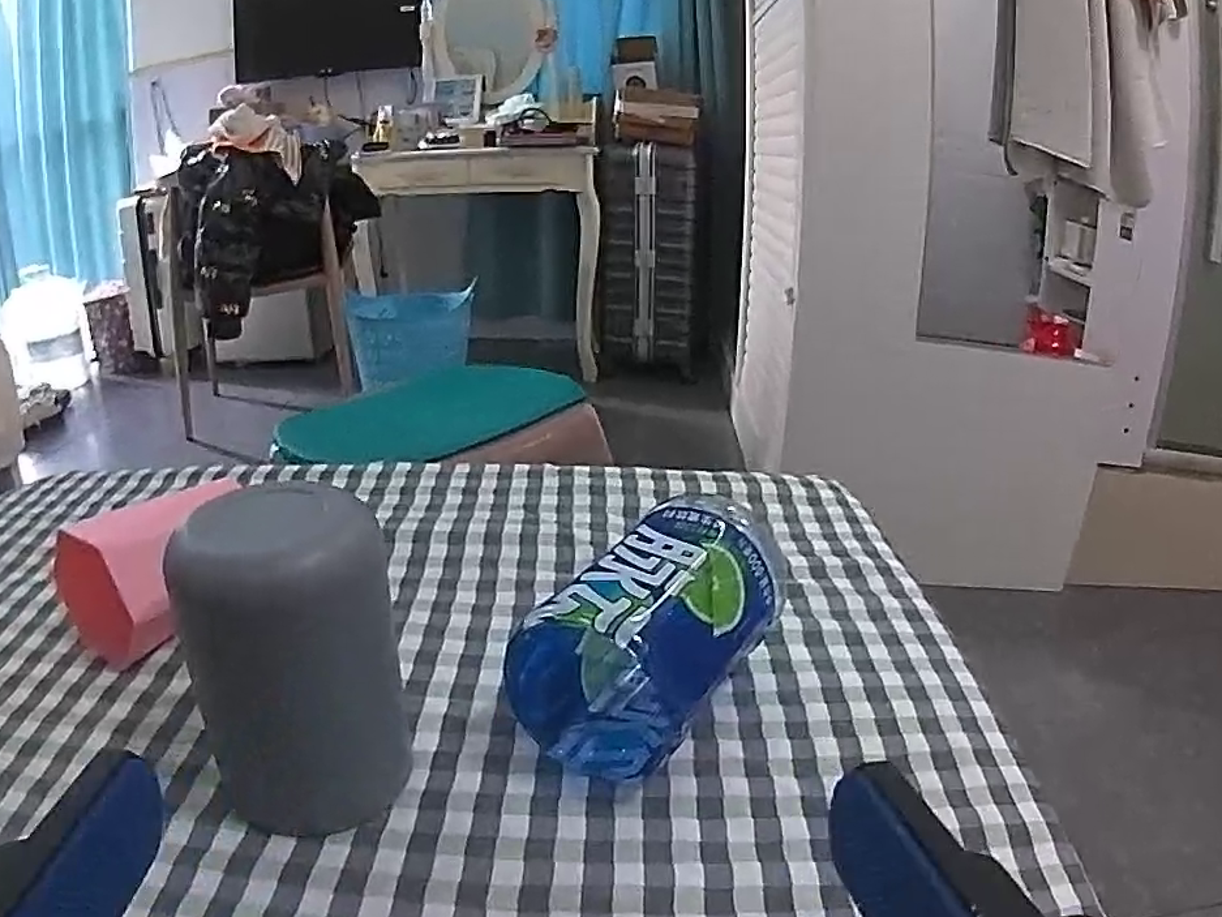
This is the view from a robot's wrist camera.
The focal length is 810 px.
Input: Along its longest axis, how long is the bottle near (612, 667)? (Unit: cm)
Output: The maximum extent of the bottle near (612, 667) is roughly 12.0 cm.
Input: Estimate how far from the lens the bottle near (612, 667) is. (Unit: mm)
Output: The bottle near (612, 667) sits 251 mm from the camera.
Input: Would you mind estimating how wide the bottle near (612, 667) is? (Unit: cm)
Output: The physical width of the bottle near (612, 667) comes out to 6.2 cm.
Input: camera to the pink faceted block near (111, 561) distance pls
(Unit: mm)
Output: The z-distance from the camera to the pink faceted block near (111, 561) is 316 mm.
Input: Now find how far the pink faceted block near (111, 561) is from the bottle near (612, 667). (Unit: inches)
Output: The distance of the bottle near (612, 667) from the pink faceted block near (111, 561) is about 8.4 in.
